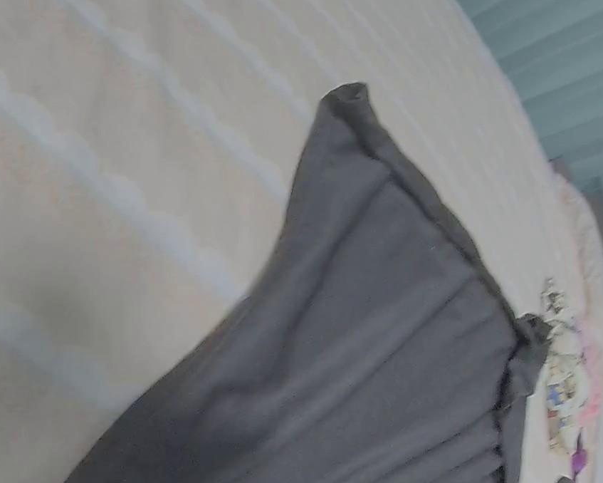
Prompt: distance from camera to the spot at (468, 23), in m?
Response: Roughly 1.037 metres.

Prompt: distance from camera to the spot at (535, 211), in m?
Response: Roughly 0.830 metres.

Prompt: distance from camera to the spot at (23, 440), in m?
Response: Roughly 0.097 metres.

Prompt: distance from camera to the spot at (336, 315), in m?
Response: Roughly 0.224 metres.

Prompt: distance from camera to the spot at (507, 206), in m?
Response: Roughly 0.630 metres.

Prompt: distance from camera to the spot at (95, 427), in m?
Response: Roughly 0.118 metres.

